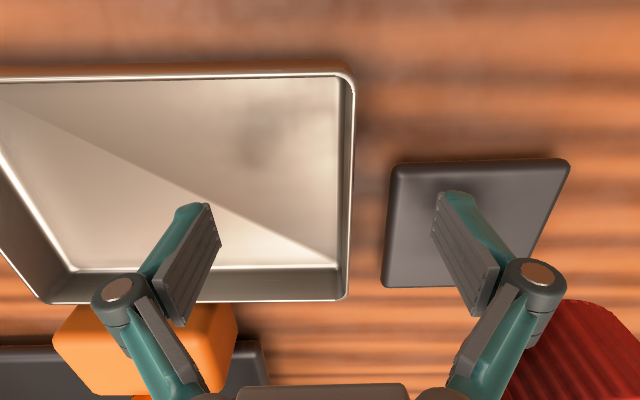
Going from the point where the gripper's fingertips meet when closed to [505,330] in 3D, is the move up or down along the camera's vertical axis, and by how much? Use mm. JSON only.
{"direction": "down", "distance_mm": 23}

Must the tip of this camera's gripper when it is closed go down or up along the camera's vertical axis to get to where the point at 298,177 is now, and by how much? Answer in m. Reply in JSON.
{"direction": "up", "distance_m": 0.021}

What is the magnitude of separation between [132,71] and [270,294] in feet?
0.470

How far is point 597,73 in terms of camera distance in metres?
0.148

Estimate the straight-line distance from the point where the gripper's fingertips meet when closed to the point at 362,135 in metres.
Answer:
0.057

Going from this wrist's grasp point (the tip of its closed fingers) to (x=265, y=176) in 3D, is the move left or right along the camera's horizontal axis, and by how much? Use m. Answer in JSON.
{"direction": "left", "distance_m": 0.033}

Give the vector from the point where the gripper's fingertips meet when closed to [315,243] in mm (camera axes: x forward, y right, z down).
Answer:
(68, -5, 21)

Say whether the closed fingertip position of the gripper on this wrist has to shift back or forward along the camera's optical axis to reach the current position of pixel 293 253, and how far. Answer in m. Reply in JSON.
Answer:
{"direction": "forward", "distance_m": 0.073}

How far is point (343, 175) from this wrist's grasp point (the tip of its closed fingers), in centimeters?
4.4

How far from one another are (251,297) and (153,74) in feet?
0.452

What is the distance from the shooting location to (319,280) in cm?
20.8

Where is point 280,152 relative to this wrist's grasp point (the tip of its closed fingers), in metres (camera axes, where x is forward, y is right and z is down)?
(0.032, -0.023, -0.034)

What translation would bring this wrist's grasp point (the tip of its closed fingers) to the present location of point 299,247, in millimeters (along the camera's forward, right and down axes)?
(70, -15, 24)

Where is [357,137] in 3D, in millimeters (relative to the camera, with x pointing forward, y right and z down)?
(166, 20, -34)

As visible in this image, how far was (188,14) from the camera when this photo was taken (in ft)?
0.443

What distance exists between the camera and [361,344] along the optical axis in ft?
0.898

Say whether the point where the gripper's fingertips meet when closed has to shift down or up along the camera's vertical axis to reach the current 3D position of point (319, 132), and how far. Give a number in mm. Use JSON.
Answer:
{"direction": "up", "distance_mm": 44}

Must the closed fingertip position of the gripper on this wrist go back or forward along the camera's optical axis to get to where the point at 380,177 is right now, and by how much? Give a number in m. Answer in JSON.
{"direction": "forward", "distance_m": 0.044}

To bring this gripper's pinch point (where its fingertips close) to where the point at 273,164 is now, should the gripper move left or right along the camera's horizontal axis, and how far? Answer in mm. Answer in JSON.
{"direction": "left", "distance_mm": 28}

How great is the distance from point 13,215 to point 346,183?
19.6 cm
